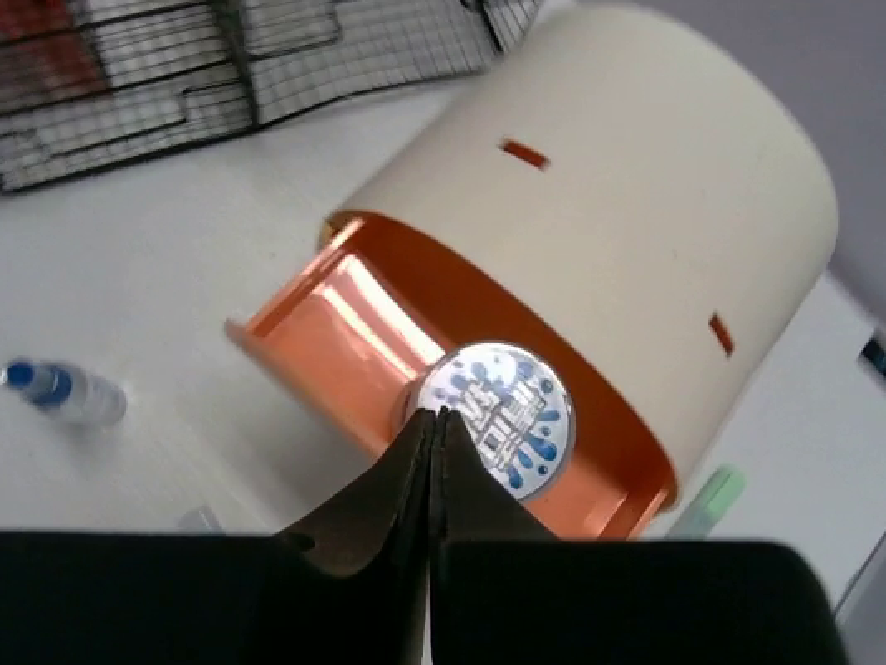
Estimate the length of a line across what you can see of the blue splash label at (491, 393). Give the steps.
Real size ~ 6.0 cm
Edge pixels: (450, 355), (564, 461)
Size in pixels = sqrt((564 - 450)**2 + (461 - 355)**2) = 156 px
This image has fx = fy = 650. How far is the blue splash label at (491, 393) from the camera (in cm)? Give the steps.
Distance from the camera = focal length * real size / size in pixels = 650 * 6.0 / 156 = 25.0 cm
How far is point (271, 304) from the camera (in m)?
0.284
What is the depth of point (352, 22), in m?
0.530
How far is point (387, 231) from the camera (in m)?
0.292
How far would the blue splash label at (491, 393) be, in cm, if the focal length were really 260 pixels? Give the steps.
Distance from the camera = focal length * real size / size in pixels = 260 * 6.0 / 156 = 10.0 cm
